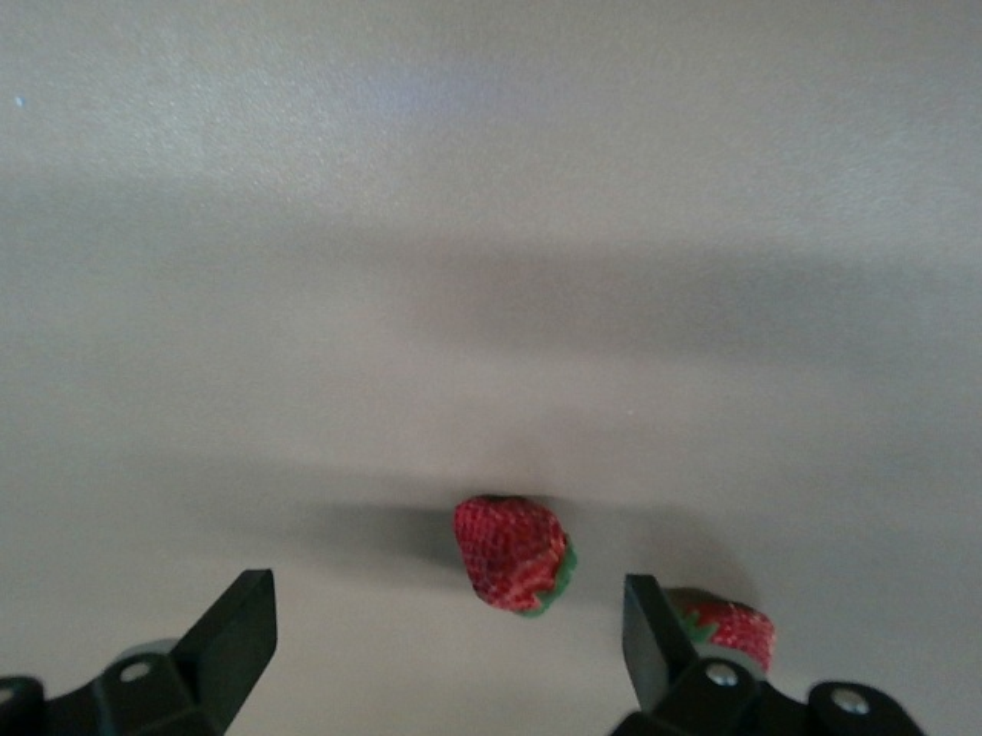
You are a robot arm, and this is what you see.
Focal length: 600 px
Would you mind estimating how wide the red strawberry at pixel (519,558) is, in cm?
Best guess: 3.0 centimetres.
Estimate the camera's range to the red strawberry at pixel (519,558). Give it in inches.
About 6.5 inches.
